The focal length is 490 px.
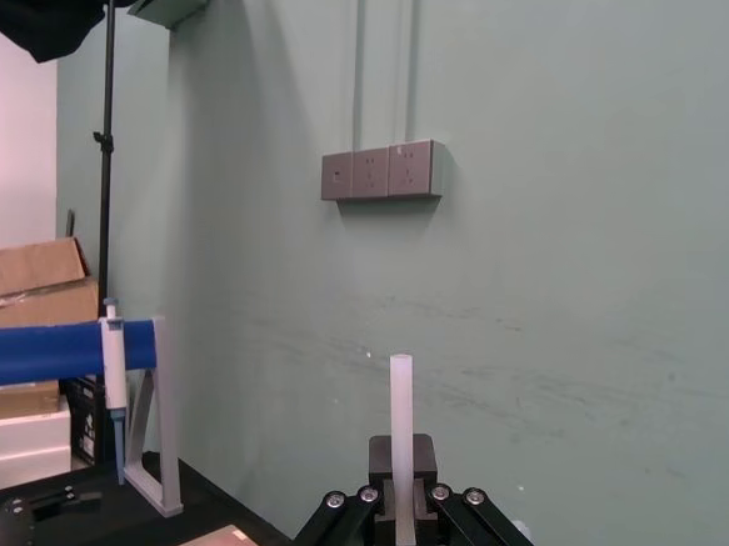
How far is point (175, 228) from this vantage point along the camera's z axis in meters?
1.484

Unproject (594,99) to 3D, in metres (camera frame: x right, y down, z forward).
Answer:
(0.301, -0.228, 0.638)

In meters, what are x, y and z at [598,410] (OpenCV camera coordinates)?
(0.305, 0.179, 0.634)

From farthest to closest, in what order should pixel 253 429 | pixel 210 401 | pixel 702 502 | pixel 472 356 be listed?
pixel 210 401 → pixel 253 429 → pixel 472 356 → pixel 702 502

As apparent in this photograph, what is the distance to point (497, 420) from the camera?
29.03 inches

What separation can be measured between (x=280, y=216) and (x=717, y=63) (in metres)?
0.826

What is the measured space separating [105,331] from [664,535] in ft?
2.444

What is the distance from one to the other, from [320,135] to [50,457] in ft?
4.689

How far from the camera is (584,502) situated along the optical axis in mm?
646

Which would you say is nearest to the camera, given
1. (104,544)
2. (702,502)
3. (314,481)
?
(702,502)

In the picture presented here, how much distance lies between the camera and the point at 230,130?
1.263 m

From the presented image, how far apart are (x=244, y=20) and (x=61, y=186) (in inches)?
66.99

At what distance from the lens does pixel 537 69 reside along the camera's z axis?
692mm

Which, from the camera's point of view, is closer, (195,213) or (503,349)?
(503,349)

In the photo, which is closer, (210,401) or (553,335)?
(553,335)

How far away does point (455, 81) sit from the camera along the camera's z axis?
0.787 metres

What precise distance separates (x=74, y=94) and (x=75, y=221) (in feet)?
1.934

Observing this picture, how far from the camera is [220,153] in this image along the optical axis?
1299 millimetres

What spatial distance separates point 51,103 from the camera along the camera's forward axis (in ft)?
7.985

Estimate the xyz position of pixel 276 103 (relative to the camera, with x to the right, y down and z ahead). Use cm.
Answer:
(-19.9, -38.8, 112.3)

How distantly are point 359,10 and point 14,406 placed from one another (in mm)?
1599

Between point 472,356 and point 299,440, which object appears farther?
point 299,440

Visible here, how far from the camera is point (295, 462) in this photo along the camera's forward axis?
1082 millimetres
